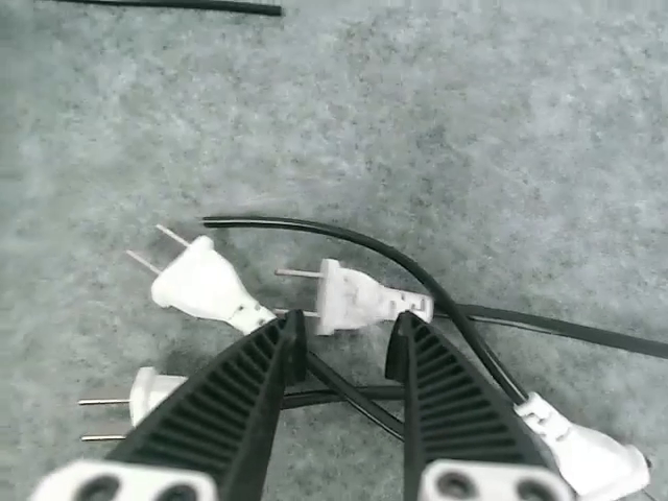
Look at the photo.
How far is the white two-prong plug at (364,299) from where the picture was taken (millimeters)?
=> That's 152 mm.
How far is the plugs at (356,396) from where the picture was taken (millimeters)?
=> That's 150 mm.
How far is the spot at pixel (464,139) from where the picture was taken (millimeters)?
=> That's 179 mm.
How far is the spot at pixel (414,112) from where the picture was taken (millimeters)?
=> That's 178 mm.
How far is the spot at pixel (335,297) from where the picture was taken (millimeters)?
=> That's 149 mm.
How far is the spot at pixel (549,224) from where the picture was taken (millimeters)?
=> That's 176 mm.
